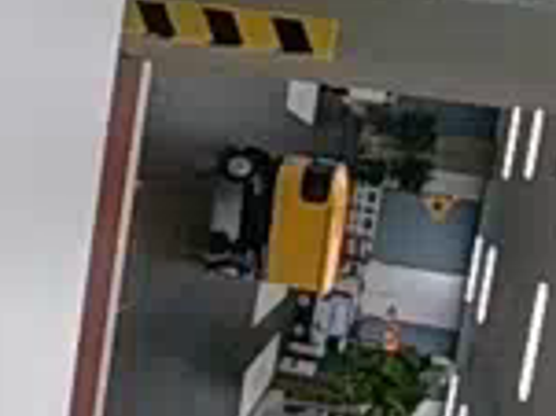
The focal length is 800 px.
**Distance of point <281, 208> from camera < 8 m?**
Yes.

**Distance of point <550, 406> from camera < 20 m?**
Yes.

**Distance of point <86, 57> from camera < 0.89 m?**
Yes.

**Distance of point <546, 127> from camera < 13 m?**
Yes.

